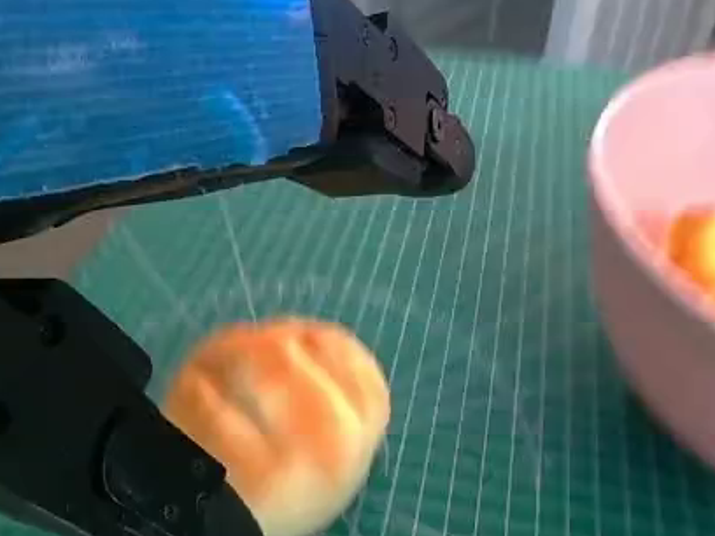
So how far away from us is the spot at pixel (442, 254) in this picture? Roughly is fine.
13 inches
Tell me if the spot at pixel (391, 288) is farther away than the spot at pixel (121, 27). Reply YES or NO.
YES
When you look at this picture and think about how far things are from the camera, which would you say is nearer, the spot at pixel (228, 233) or the spot at pixel (524, 97)?
The spot at pixel (228, 233)
Estimate the camera's range to the spot at pixel (658, 393). Roughly is fine.
8 inches
